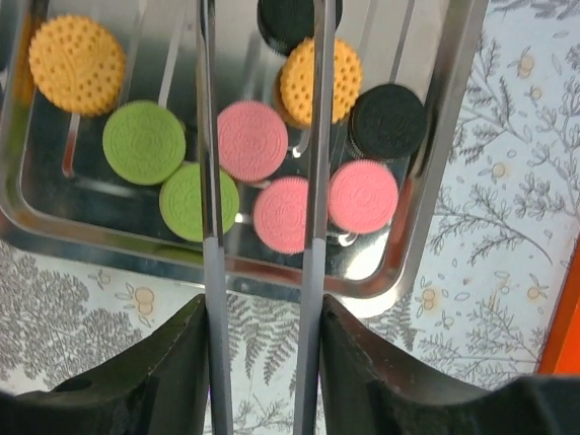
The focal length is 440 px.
To get the metal tray at (58, 205) more centred, should the arm rotate the camera a bit left?
Answer: yes
Is a small rightward camera yaw a good way to centre the metal tray at (58, 205)?
Answer: no
